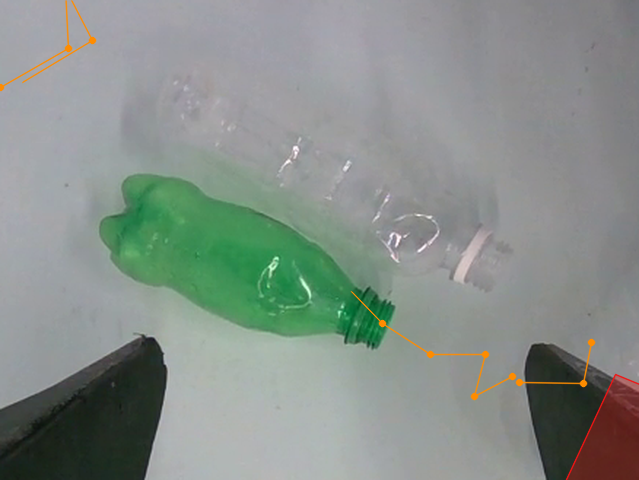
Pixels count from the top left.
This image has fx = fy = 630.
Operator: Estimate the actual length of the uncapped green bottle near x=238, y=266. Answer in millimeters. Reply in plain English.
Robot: I'd put the uncapped green bottle near x=238, y=266 at 151 millimeters.
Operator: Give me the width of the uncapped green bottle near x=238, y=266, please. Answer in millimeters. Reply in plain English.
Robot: About 58 millimeters across.
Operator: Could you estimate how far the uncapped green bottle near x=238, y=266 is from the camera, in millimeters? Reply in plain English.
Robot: It's 319 millimeters away.
